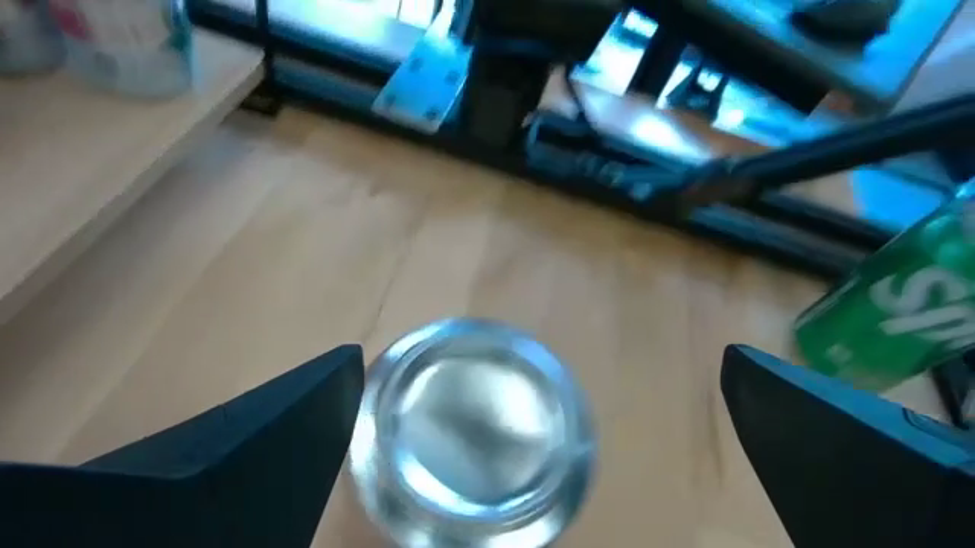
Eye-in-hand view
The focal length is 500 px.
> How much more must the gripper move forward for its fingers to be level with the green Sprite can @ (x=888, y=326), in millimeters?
roughly 149 millimeters
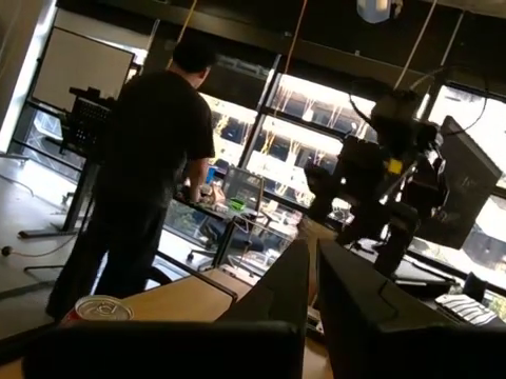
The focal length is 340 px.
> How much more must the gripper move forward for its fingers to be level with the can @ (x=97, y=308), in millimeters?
roughly 176 millimeters
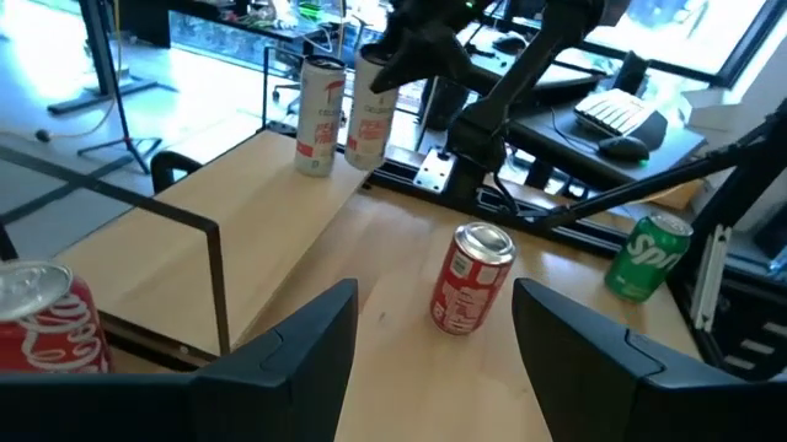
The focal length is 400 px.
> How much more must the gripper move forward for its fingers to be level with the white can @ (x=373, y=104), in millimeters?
roughly 419 millimeters
